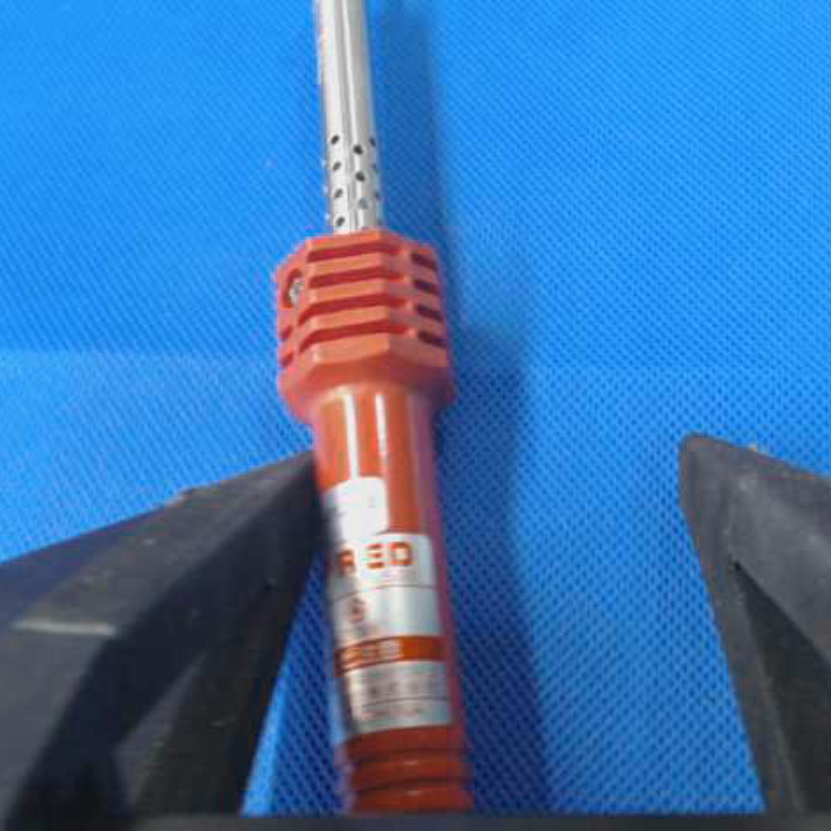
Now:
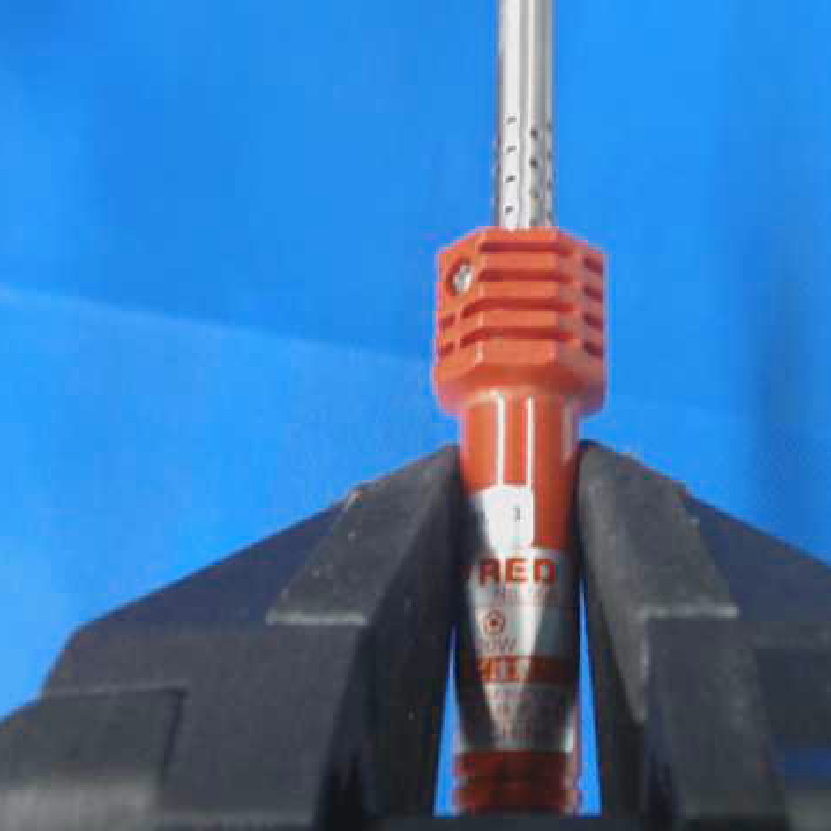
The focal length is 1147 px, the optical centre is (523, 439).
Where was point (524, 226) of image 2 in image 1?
moved
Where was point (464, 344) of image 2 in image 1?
moved
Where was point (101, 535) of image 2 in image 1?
out of view
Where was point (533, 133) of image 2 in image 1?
moved
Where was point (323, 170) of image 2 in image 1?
[107, 53]
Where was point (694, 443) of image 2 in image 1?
[603, 312]
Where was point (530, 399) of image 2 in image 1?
moved
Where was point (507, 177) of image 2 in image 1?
moved
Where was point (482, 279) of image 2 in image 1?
moved
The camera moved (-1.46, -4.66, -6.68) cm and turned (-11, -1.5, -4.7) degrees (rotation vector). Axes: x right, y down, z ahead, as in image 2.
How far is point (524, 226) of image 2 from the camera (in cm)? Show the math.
Same point in image 1: it moved, so can't triangulate
Depth by eye: about 15.5 cm
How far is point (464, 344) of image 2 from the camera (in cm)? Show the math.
Same point in image 1: it moved, so can't triangulate
Depth by eye: about 15.3 cm
